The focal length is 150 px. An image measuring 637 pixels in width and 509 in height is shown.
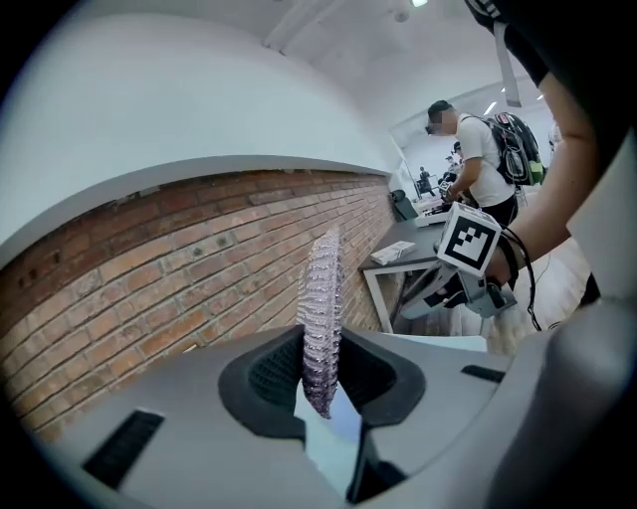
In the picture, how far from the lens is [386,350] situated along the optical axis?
0.07 metres

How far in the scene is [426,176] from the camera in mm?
3550

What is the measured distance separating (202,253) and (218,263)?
0.198 feet

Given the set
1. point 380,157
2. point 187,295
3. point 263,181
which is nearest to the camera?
point 187,295

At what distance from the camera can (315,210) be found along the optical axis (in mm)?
800

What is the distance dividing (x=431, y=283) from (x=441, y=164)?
547.2cm

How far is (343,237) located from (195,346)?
889 millimetres

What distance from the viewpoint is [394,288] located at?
1.42m

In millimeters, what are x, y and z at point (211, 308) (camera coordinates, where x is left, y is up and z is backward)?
(324, -169, -385)

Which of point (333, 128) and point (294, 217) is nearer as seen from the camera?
point (294, 217)

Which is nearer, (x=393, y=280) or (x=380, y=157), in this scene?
(x=393, y=280)

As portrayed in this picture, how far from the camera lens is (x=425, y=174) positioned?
3.56 metres

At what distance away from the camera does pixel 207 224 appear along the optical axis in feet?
1.38

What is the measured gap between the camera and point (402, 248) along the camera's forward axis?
0.87 m

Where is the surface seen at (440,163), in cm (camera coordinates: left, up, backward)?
(-365.3, 269.4, -340.0)

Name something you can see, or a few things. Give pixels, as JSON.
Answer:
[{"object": "backpack", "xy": [514, 151]}]

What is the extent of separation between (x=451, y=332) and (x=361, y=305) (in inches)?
31.26

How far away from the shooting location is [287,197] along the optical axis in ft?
2.22
